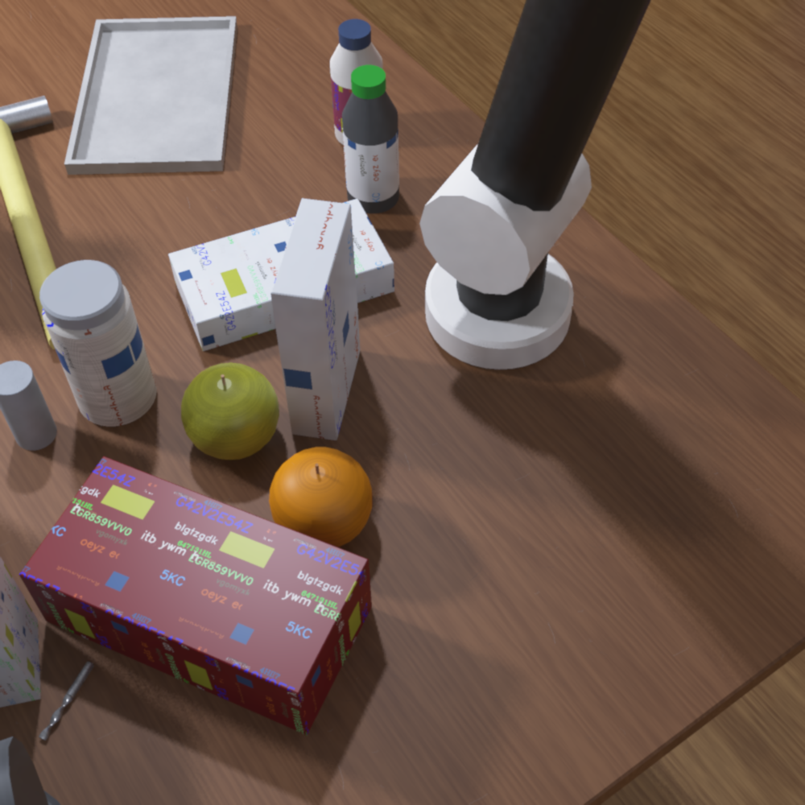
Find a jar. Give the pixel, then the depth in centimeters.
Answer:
(98,342), 86.1 centimeters

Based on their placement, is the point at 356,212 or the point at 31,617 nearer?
the point at 31,617

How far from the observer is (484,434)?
941 millimetres

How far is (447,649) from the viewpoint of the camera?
83.0cm

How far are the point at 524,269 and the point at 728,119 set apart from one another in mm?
1693

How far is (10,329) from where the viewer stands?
101.3cm

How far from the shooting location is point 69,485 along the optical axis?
3.006 feet

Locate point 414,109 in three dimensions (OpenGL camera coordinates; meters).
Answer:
(0.012, 0.299, -1.183)

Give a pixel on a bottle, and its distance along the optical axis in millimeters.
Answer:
[371, 142], 1024 millimeters

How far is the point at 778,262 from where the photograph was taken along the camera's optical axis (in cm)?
214.7

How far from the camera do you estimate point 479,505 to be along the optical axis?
2.958ft

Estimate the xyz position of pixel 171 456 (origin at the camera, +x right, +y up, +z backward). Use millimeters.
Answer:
(-186, -43, -932)

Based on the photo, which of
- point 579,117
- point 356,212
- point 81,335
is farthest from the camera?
point 356,212

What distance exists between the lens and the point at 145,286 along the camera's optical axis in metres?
1.041

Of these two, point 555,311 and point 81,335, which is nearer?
point 81,335

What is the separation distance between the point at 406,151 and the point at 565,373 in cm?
30.9

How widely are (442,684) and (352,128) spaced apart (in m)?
0.489

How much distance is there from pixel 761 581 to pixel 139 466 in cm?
48.7

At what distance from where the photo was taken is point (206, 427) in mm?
881
